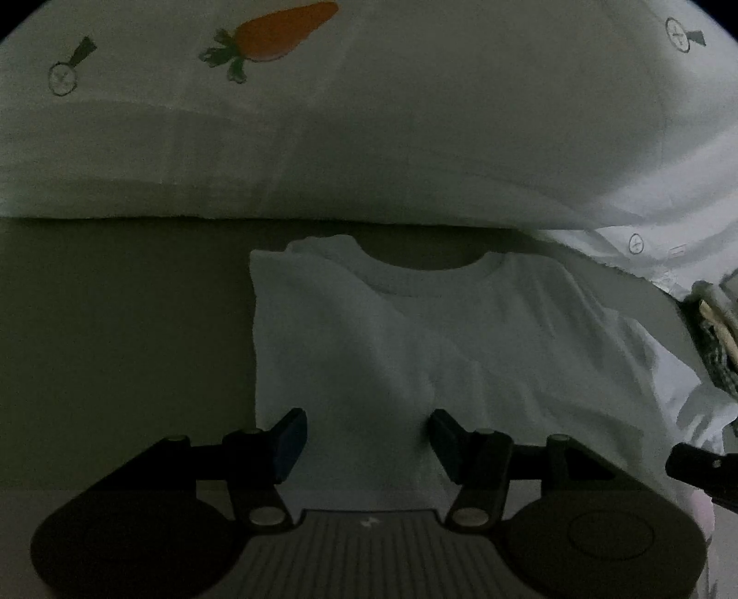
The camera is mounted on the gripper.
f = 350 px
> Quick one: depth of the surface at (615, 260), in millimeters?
358 millimeters
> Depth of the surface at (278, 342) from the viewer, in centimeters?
18.9 centimeters
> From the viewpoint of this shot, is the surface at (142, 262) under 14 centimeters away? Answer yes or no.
no
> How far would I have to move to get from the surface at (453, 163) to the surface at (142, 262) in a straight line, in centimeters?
23.4 centimeters
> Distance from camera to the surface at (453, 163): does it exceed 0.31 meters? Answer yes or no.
no
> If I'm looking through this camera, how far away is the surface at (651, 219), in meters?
0.289 meters
